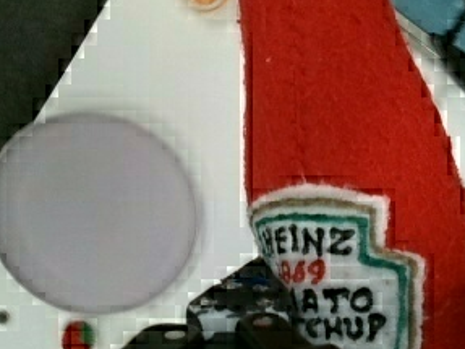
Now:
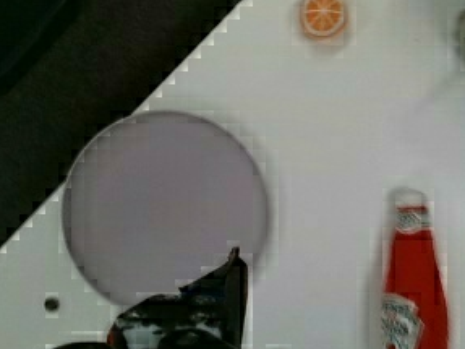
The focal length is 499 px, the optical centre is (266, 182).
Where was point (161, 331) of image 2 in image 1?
on the gripper
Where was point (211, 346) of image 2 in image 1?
on the gripper
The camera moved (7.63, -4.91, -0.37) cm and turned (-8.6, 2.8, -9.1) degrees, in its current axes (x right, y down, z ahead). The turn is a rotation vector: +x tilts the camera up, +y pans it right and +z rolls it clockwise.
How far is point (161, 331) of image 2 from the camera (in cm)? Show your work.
Same point in image 1: it moves with the camera, so can't triangulate
Depth by eye ≈ 10.8 cm
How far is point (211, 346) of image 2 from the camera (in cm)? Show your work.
Same point in image 1: it moves with the camera, so can't triangulate
Depth by eye ≈ 9.9 cm
